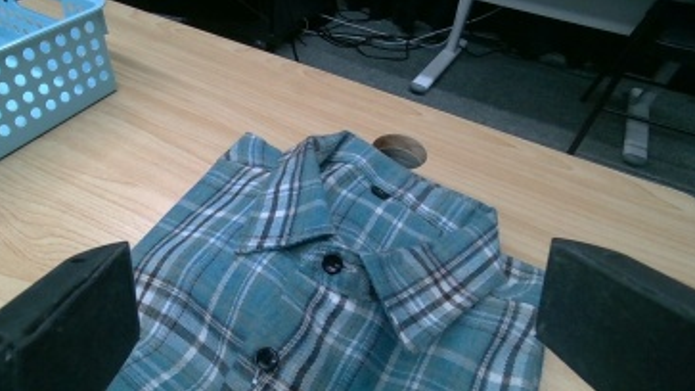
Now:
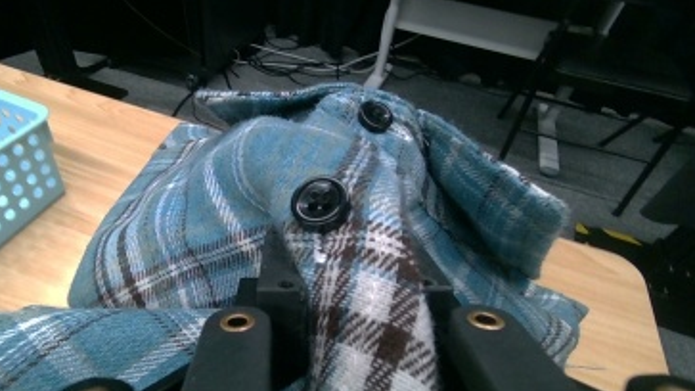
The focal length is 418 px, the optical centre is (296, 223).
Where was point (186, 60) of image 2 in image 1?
[255, 25]
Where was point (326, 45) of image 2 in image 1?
[398, 18]
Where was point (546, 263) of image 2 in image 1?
[592, 190]
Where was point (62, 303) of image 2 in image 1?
[100, 175]
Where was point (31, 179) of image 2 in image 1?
[86, 67]
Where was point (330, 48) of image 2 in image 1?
[402, 22]
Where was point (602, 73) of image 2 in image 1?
out of view
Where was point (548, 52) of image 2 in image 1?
[648, 23]
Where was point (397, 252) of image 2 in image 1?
out of view
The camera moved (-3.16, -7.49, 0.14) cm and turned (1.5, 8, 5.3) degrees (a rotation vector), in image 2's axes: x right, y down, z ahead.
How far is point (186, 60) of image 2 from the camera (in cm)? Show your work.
In image 1: (255, 25)
Lens distortion: small
With the camera's turn undone = (255, 25) rotated by (-1.5, -8, -5.3) degrees = (178, 41)
Shift in y = 41 - 60 = -19 px
Pixels from centre = 41 - 223 = -182 px
Depth = (focal length * move down - pixels from centre * move ahead) / shift = (418 * (-7.49) - (-182) * 0.14) / (-19) = (-3130.82 - (-25.48)) / (-19) = -3105.34 / (-19) = 163.4 cm
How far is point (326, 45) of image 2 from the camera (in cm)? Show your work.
In image 1: (398, 18)
Lens distortion: small
With the camera's turn undone = (398, 18) rotated by (-1.5, -8, -5.3) degrees = (319, 30)
Shift in y = 30 - 45 = -15 px
Pixels from centre = 30 - 223 = -193 px
Depth = (focal length * move down - pixels from centre * move ahead) / shift = (418 * (-7.49) - (-193) * 0.14) / (-15) = (-3130.82 - (-27.02)) / (-15) = -3103.8 / (-15) = 206.9 cm
